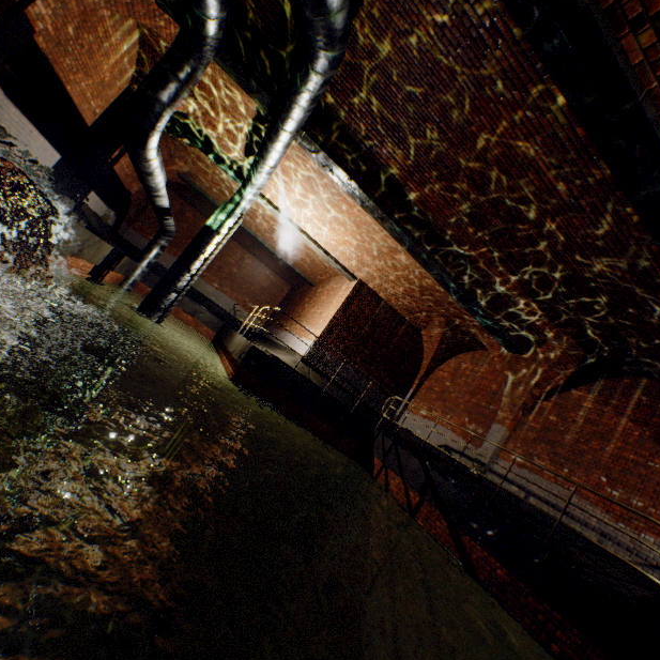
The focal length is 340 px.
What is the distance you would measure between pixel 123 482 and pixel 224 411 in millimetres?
2921

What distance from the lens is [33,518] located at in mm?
6569

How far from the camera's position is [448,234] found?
7.91 meters

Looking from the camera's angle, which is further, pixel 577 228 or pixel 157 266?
pixel 157 266

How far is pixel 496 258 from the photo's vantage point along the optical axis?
7776 millimetres

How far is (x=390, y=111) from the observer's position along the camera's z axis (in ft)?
19.9

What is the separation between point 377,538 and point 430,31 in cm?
1029

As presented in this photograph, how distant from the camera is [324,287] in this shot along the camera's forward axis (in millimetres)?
16488

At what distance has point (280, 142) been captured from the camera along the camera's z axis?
7.74 meters

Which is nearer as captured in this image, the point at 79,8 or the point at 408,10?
the point at 408,10

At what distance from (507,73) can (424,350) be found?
11.4m

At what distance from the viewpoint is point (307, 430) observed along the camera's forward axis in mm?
10505

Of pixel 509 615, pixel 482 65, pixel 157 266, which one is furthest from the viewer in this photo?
pixel 157 266

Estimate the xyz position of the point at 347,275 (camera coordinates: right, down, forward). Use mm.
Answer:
(676, -2167, 13547)

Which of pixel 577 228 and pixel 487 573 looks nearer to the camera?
pixel 577 228

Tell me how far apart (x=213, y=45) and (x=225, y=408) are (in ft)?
26.7

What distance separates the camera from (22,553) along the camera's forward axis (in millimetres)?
5955

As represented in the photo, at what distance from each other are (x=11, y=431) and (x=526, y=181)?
12.1 metres

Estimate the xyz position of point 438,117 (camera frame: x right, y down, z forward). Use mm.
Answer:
(1775, -3501, 5616)

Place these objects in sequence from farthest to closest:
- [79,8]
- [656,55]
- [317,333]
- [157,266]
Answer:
1. [157,266]
2. [317,333]
3. [79,8]
4. [656,55]

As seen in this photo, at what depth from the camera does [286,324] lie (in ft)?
58.6

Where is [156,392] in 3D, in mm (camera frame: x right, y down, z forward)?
(-8712, 3110, 17177)

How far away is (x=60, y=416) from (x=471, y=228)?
12480 millimetres
